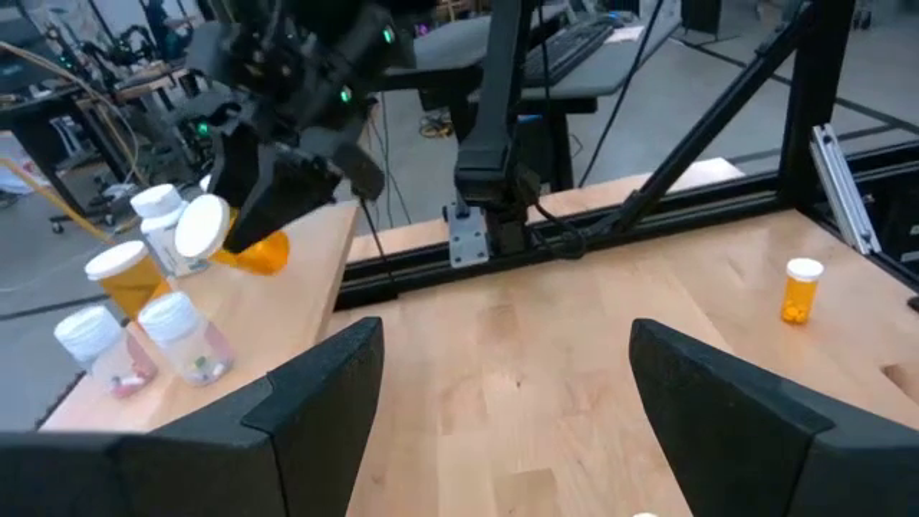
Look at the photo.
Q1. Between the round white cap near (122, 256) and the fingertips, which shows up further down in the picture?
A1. the fingertips

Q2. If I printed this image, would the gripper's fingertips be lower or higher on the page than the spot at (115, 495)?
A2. higher

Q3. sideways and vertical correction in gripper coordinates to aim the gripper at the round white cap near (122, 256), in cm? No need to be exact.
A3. left by 29 centimeters, down by 7 centimeters

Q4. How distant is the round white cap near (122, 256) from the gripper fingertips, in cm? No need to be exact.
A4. 39 centimeters

